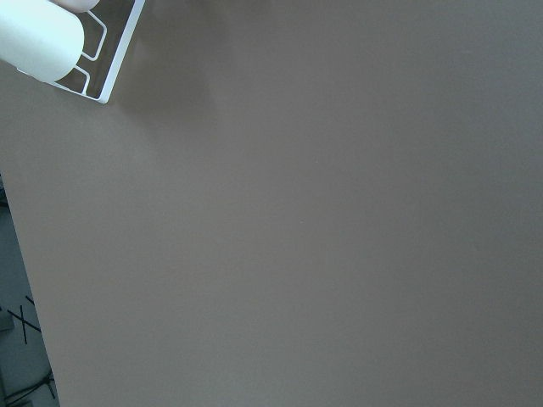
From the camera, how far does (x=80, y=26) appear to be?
1.273 feet

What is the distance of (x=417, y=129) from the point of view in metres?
0.39

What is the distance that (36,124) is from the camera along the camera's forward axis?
0.49 m

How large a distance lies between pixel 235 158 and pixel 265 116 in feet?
0.18

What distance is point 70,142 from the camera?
1.573 ft

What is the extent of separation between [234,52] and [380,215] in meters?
0.24

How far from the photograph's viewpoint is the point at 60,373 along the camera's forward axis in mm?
467

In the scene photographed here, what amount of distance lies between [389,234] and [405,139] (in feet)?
0.31

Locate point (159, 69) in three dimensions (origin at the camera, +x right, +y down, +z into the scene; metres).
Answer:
(-0.130, -0.158, 0.456)

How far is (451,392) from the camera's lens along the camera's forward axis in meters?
0.37

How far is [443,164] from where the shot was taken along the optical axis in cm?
38.1

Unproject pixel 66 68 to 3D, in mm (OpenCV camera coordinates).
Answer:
(-201, -135, 385)

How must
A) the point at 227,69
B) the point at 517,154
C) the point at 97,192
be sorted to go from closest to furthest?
the point at 517,154 < the point at 227,69 < the point at 97,192

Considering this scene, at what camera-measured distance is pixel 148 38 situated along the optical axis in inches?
18.19

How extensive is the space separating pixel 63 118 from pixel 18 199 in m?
0.12

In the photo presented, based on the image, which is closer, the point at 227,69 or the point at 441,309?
the point at 441,309

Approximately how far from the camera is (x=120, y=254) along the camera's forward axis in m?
0.46

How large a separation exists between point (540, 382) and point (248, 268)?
0.29m

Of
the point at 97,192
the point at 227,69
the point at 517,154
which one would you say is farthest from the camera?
the point at 97,192

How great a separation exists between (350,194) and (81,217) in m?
0.32

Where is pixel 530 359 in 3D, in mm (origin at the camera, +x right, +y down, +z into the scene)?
(235, 140, 356)

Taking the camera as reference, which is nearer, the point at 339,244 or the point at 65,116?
the point at 339,244

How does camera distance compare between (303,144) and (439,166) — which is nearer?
(439,166)
